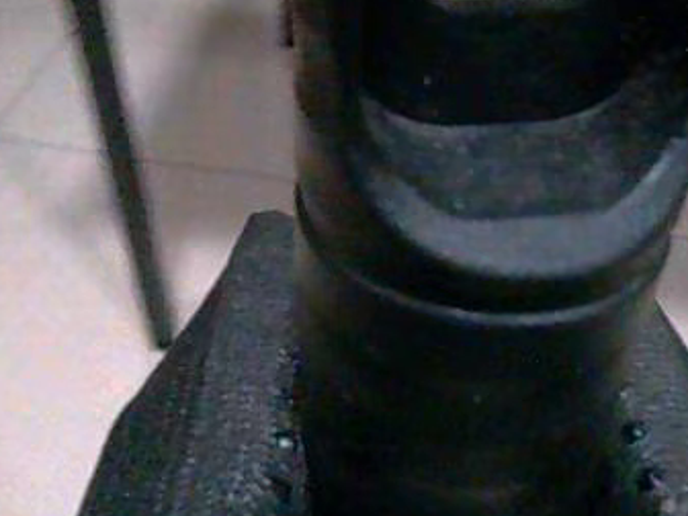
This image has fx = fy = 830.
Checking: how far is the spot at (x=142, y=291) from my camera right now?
81.6 cm.
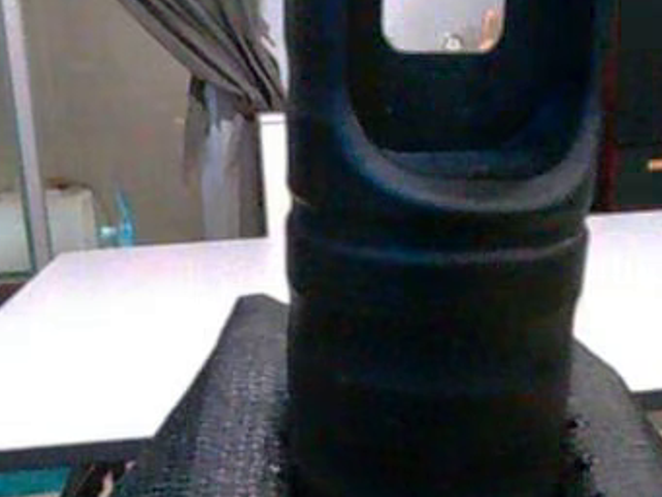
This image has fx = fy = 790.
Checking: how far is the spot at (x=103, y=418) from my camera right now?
58.7 cm.
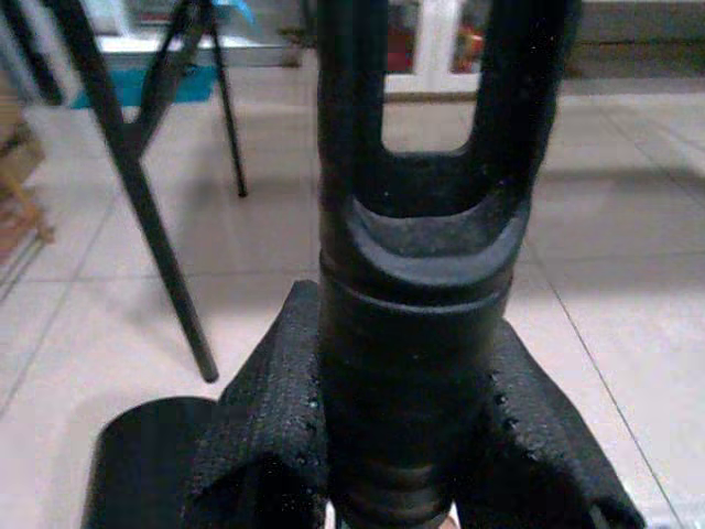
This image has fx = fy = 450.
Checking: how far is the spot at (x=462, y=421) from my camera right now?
6.1 cm.
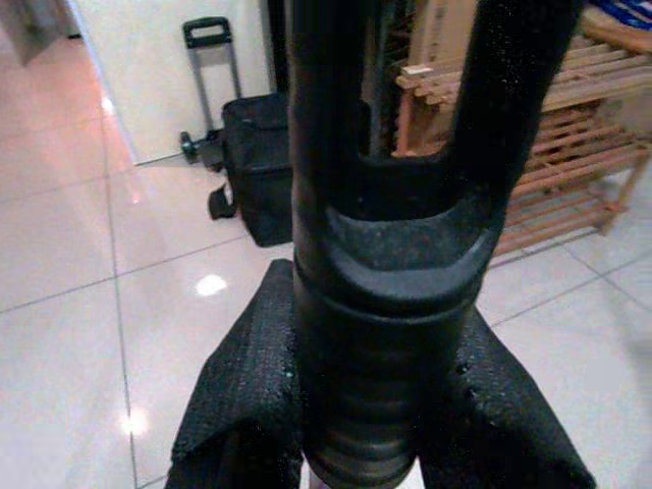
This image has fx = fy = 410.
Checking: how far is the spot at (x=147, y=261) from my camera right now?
109.3 cm.
